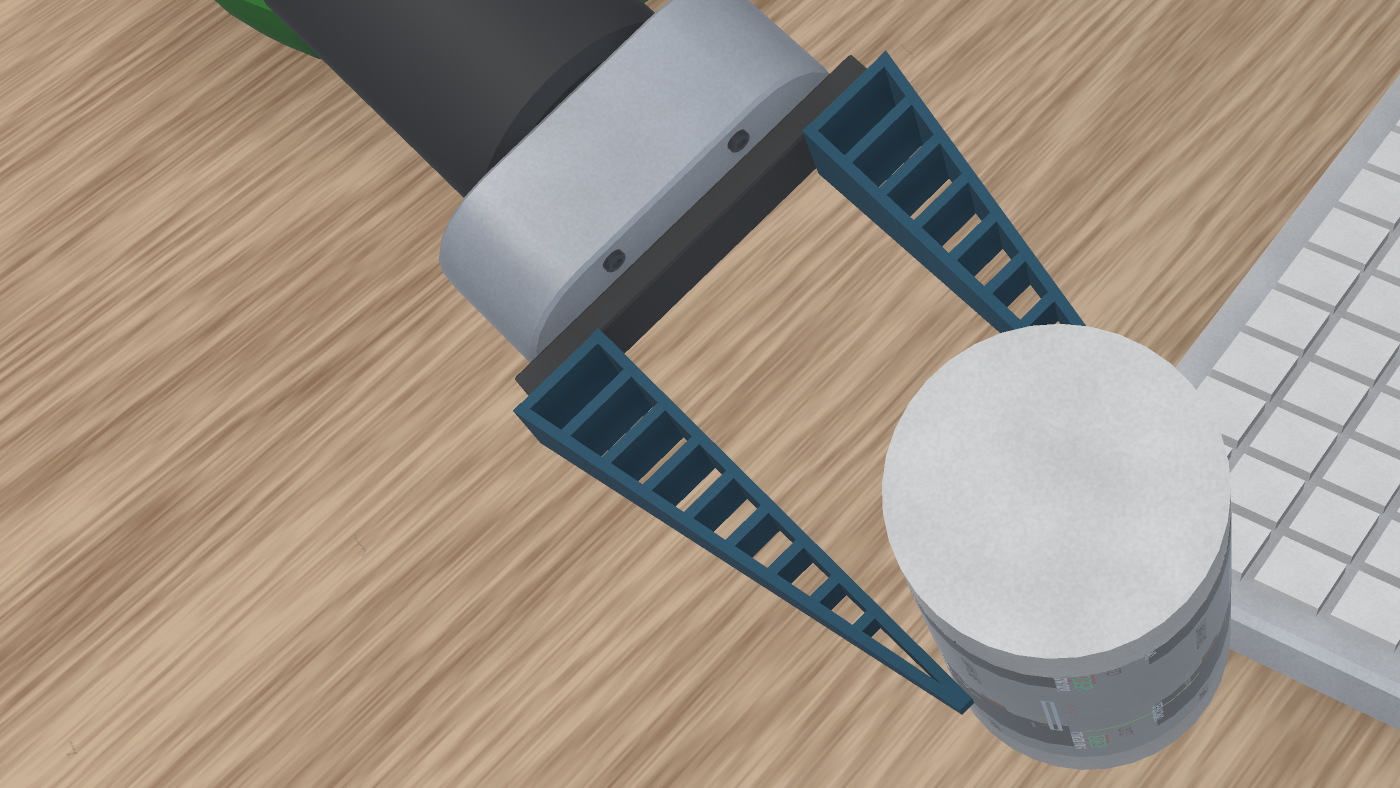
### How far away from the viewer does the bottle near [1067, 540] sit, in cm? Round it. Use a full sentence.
The scene depth at the bottle near [1067, 540] is 43 cm.

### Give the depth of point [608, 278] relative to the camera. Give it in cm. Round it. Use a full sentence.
Looking through the camera, point [608, 278] is about 53 cm away.

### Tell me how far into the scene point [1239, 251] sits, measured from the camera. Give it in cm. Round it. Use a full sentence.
Point [1239, 251] has a depth from the camera of 72 cm.

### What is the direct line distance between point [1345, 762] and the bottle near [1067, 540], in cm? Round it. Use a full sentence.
The real-world distance between point [1345, 762] and the bottle near [1067, 540] is approximately 20 cm.

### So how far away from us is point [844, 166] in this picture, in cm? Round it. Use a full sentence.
Looking through the camera, point [844, 166] is about 53 cm away.

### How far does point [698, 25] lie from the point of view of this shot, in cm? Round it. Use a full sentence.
Relative to the camera, point [698, 25] sits at a depth of 53 cm.

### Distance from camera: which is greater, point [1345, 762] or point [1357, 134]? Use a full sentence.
Of the two, point [1345, 762] and point [1357, 134], the farther is point [1357, 134].

